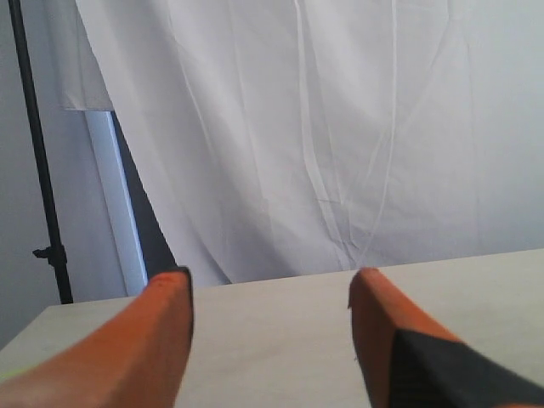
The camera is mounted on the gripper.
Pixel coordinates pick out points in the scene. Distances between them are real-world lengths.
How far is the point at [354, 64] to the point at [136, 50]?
Estimated: 16.0 inches.
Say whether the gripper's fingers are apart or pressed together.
The gripper's fingers are apart.
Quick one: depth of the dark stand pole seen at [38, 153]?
30.5 inches or so.
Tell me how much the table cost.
Can't tell from the photo.
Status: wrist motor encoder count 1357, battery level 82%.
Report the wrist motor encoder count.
1357 counts
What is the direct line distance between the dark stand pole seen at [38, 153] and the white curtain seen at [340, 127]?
~22.1 inches
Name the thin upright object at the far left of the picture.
It is a black pole, likely part of a stand.
